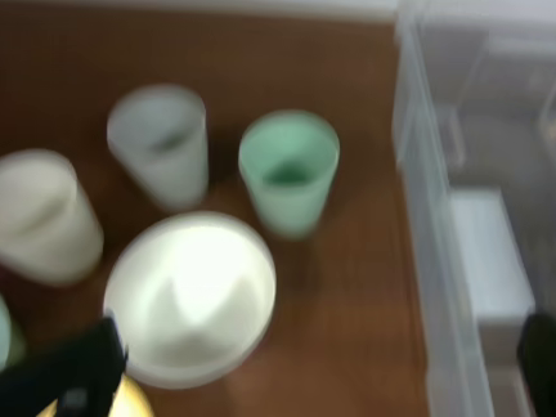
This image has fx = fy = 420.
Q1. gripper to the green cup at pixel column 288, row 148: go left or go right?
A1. The answer is left.

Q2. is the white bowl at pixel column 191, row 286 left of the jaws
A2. Yes

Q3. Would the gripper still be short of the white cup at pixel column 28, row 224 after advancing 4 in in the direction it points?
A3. Yes

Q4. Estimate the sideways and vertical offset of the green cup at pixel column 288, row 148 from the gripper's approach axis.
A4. You'd move 3.3 cm left and 6.2 cm down.

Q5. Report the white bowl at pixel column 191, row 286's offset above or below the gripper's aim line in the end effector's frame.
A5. It's 15.2 cm down.

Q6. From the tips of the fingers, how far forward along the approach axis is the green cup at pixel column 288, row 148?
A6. Approximately 28.0 cm.

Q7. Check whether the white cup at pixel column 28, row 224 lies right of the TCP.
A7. No

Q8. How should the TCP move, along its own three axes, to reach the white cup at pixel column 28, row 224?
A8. Go 24.1 cm left, 10.4 cm down and 21.7 cm forward.

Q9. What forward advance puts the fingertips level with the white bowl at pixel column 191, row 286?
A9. Still 20.1 cm.

